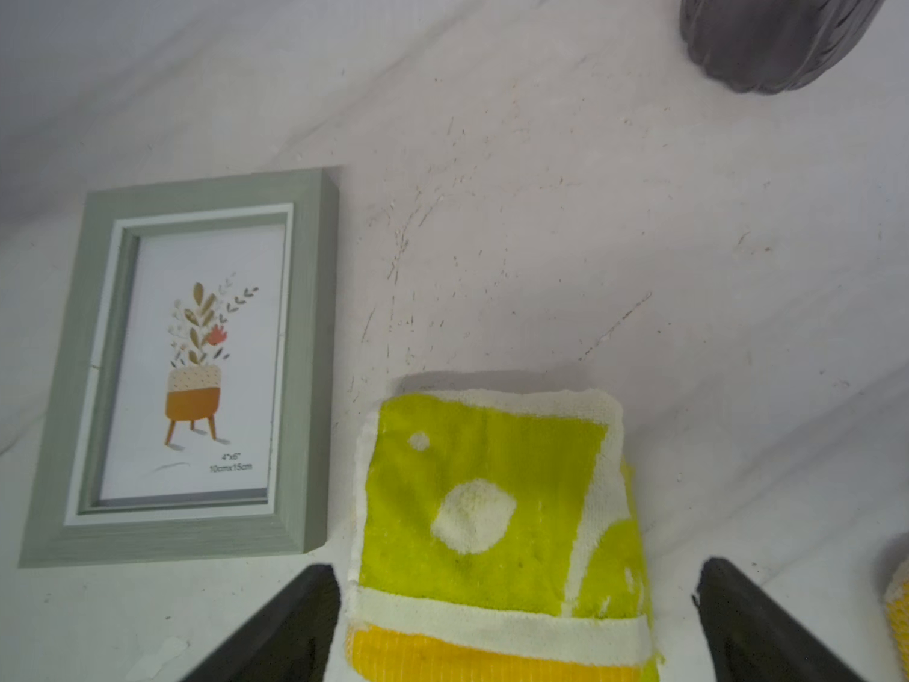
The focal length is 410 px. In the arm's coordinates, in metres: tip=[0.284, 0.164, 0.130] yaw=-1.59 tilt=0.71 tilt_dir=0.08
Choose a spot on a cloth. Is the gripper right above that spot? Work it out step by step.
Cloth: at (494, 519)
Going straight down, the gripper lands at: (531, 528)
Offset right in the image: about -0.017 m
Offset up in the image: about 0.003 m
Image right, in the arm's axes = (cos(yaw), sin(yaw)) = (cos(-1.59), sin(-1.59)) = (-0.019, -1.000)
Image up, in the arm's axes = (-sin(yaw), cos(yaw)) = (1.000, -0.019)
Move = offset right * image right + offset up * image up = -0.017 * (-0.019, -1.000) + 0.003 * (1.000, -0.019) = (0.003, 0.017) m
Goal = tip + move = (0.284, 0.164) + (0.003, 0.017) = (0.287, 0.181) m
Distance to move = sqrt(0.003^2 + 0.017^2) = 0.017 m
Lined up (within 0.02 m)? 0.017 < 0.02, so yes
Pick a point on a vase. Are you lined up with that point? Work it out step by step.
Vase: at (774, 45)
Going straight down, the gripper lands at: (531, 528)
Offset right in the image: about 0.133 m
Offset up in the image: about 0.231 m
Image right, in the arm's axes = (cos(yaw), sin(yaw)) = (cos(-1.59), sin(-1.59)) = (-0.019, -1.000)
Image up, in the arm's axes = (-sin(yaw), cos(yaw)) = (1.000, -0.019)
Move = offset right * image right + offset up * image up = 0.133 * (-0.019, -1.000) + 0.231 * (1.000, -0.019) = (0.228, -0.137) m
Goal = tip + move = (0.284, 0.164) + (0.228, -0.137) = (0.512, 0.027) m
Distance to move = sqrt(0.228^2 + (-0.137)^2) = 0.266 m
Lined up (within 0.02 m)? 0.266 >= 0.02, so no
